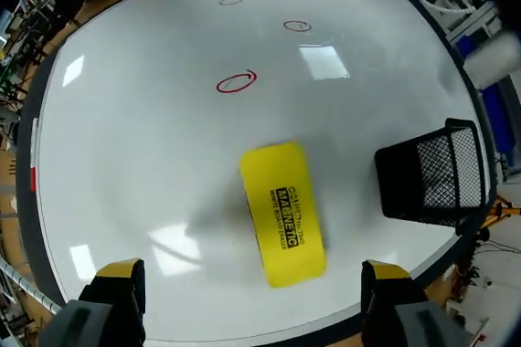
how wide the yellow eraser is? Measure in cm. 4.7
For this image, determine the depth of the yellow eraser. Measure in cm. 14.1
How far back from the lens is the red circle at (251,75)? Measure in cm. 17.3
